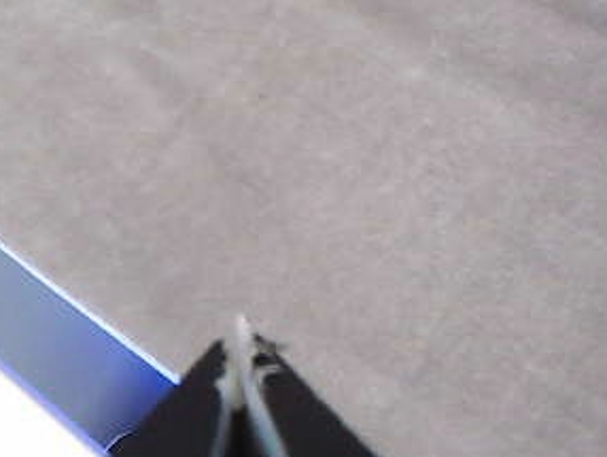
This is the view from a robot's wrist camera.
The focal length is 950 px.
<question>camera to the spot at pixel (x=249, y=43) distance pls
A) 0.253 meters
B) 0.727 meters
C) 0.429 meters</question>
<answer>C)</answer>
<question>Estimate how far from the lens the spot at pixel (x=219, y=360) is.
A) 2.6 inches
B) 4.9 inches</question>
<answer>B)</answer>
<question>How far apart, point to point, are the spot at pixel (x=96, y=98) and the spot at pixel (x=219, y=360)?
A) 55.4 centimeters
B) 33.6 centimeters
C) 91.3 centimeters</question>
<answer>B)</answer>
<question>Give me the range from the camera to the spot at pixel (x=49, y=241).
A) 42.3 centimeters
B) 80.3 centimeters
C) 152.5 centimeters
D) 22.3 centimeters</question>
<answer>A)</answer>
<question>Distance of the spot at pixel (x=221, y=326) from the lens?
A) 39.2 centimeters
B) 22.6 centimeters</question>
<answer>A)</answer>
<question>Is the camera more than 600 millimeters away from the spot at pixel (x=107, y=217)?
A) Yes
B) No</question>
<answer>B)</answer>
